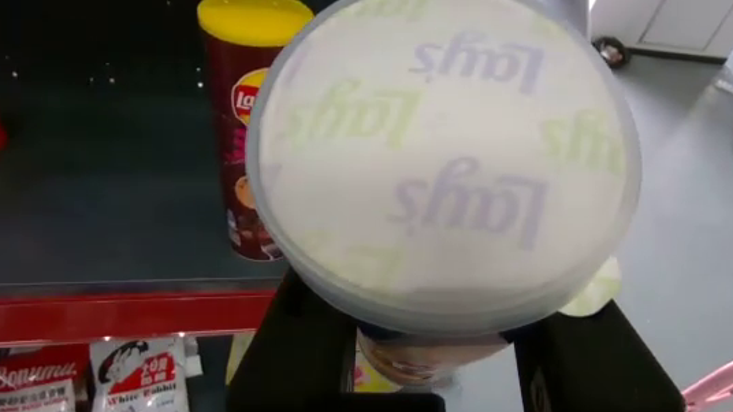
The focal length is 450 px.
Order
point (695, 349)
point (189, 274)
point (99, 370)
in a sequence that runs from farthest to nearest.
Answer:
point (695, 349) → point (99, 370) → point (189, 274)

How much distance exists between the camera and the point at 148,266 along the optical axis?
1.259 ft

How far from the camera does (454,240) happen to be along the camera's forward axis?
0.217ft

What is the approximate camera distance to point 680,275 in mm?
1794

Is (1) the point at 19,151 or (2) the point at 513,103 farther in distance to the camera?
(1) the point at 19,151

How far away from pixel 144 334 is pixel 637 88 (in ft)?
10.658

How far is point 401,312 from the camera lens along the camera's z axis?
0.065 metres

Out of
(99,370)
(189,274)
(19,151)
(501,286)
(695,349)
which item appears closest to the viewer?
(501,286)

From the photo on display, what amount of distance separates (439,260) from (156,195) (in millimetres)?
436

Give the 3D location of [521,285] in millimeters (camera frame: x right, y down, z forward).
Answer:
(23, 12, 64)

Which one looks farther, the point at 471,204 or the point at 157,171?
the point at 157,171

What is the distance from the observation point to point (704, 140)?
8.218ft

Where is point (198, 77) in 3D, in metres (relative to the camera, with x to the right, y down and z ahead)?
(-0.211, -0.163, 0.578)

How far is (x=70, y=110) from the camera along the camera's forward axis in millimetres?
529

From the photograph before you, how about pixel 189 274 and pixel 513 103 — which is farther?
pixel 189 274

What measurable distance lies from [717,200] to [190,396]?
2512mm

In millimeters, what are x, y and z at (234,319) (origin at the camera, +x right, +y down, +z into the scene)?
(-110, 96, 386)

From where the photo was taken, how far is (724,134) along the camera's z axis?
2.564 meters

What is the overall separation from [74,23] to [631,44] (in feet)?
12.195

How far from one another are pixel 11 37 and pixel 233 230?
371mm

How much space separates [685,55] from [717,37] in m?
0.242

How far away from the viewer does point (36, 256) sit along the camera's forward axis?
37.9 cm

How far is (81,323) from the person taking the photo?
0.365m
